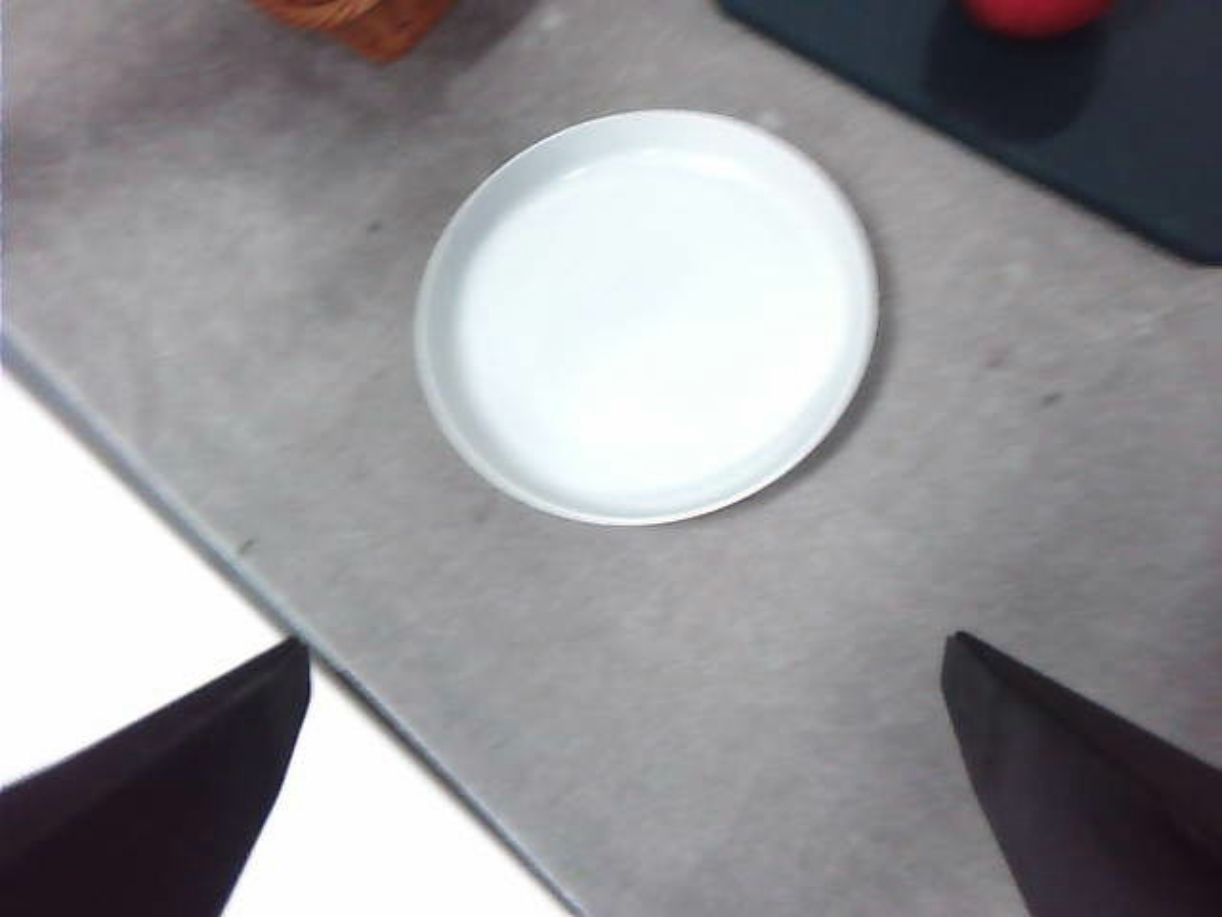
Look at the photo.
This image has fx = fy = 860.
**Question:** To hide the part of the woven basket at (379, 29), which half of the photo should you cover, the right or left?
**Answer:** Left

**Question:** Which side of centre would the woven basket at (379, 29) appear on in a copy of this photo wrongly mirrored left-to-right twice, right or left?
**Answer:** Left

